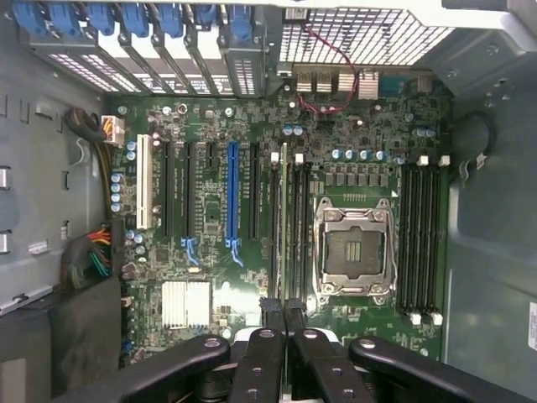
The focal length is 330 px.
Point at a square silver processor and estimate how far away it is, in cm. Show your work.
Position in the image: (355, 260)
Edge pixels: (354, 208), (354, 295)
Size in the image = 295 - 208 = 87 px
Physical size ≈ 8.3 cm
Distance from the camera = focal length · physical size / size in the image = 330 · 8.3 / 87 = 31.5 cm
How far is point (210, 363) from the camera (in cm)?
9.2
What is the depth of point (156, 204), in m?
0.314
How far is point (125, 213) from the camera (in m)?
0.314
